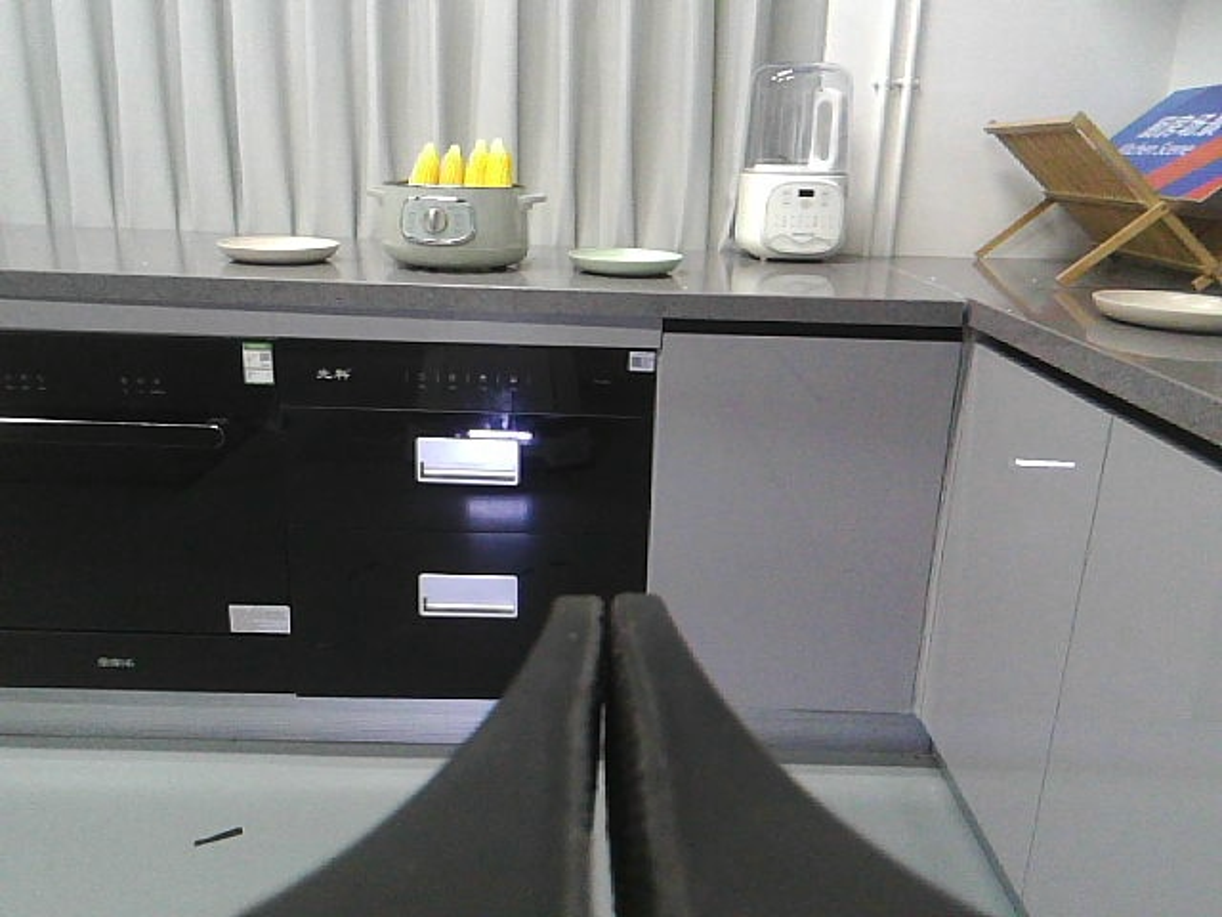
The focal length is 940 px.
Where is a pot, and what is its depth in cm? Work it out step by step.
Position in the image: (461, 228)
Edges: (379, 223), (526, 228)
Span in the image = √((526 - 379)² + (228 - 223)²) = 147 px
Real span ≈ 24.1 cm
Distance = focal length · real span / span in the image = 940 · 24.1 / 147 = 154.1 cm
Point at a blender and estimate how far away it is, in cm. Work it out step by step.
Position in the image: (795, 180)
Edges: (787, 258), (799, 64)
Span in the image = √((799 - 787)² + (258 - 64)²) = 194 px
Real span ≈ 36.3 cm
Distance = focal length · real span / span in the image = 940 · 36.3 / 194 = 175.9 cm
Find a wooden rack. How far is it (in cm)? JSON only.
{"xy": [1072, 157], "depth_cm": 164.7}
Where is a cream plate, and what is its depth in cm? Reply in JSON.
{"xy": [252, 249], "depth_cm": 153.8}
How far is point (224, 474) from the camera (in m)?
1.514
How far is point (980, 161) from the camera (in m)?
1.974
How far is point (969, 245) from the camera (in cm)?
202.9
